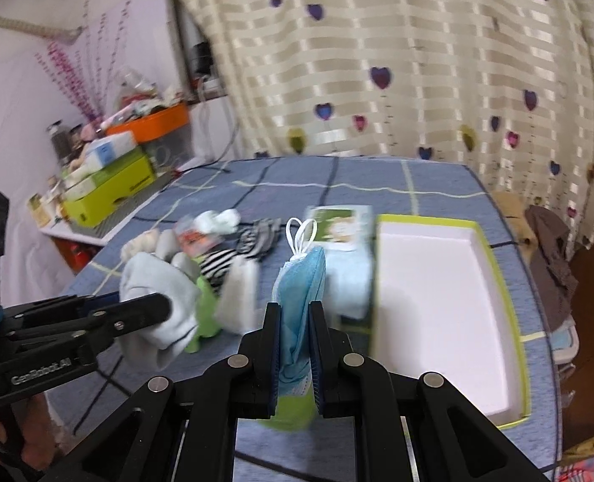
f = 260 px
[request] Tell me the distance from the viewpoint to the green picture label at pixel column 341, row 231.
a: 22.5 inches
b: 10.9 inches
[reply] b
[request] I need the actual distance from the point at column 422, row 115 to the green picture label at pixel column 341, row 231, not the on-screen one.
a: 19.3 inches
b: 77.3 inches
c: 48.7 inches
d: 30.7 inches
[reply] a
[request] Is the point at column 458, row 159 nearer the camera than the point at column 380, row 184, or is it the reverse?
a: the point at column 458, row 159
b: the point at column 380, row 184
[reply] b
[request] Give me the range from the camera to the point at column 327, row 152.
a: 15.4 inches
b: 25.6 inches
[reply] b
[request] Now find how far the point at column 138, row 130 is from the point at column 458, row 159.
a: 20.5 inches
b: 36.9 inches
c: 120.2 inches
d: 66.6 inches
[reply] b
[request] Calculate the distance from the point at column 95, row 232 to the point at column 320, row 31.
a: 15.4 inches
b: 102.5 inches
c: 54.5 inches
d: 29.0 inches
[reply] d
